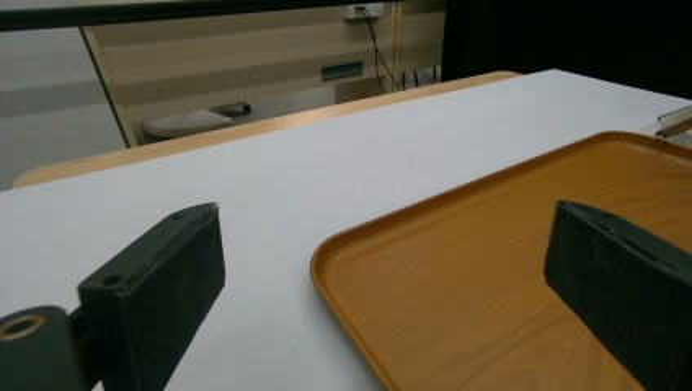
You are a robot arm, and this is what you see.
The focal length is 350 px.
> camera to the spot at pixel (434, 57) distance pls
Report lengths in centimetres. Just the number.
172.0
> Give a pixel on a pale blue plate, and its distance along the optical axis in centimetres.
Not visible.
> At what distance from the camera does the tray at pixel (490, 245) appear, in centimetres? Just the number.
23.9
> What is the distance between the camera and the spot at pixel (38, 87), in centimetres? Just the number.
102.9
